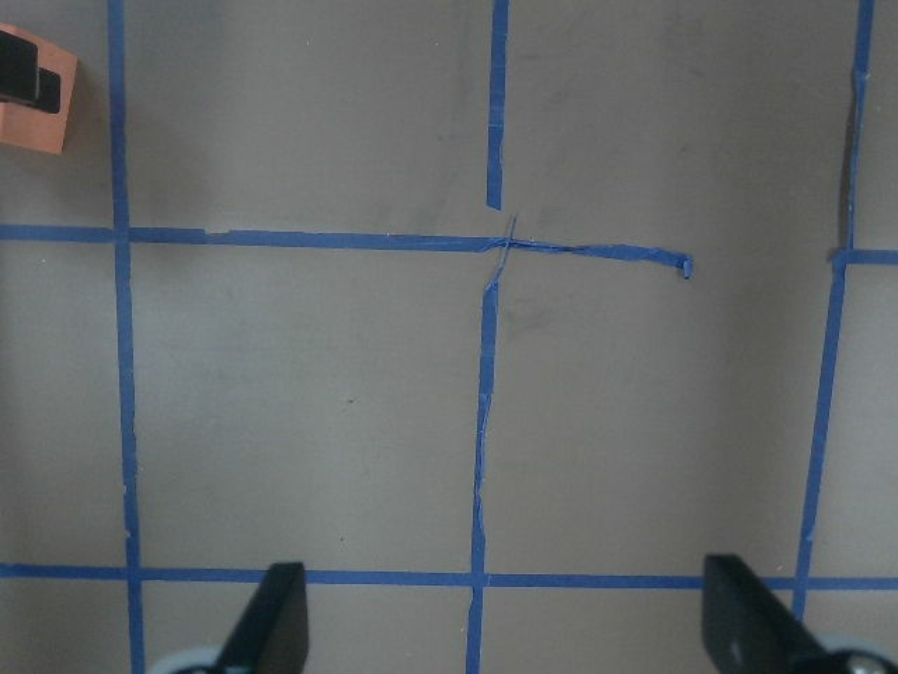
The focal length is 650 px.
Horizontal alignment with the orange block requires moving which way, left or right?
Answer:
left
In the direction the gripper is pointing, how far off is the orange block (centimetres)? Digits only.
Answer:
23.7
